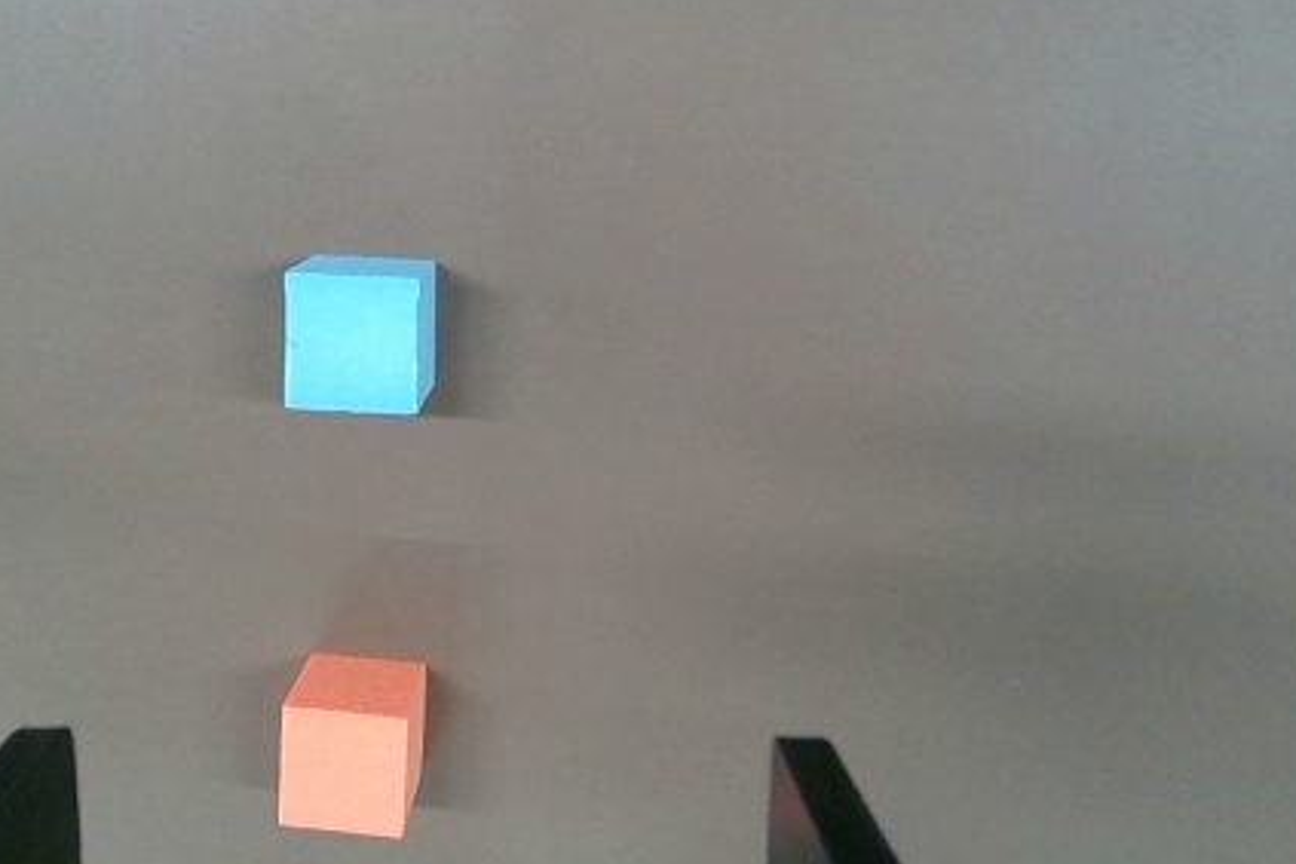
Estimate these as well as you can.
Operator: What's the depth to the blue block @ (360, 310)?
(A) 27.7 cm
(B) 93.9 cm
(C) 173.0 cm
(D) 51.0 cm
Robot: D
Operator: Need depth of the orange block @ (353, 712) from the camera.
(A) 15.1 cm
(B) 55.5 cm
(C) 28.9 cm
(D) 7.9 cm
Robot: B
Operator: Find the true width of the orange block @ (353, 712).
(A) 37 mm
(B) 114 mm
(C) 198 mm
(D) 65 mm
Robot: D
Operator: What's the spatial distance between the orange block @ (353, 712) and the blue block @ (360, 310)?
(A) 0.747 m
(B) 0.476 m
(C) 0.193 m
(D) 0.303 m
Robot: C
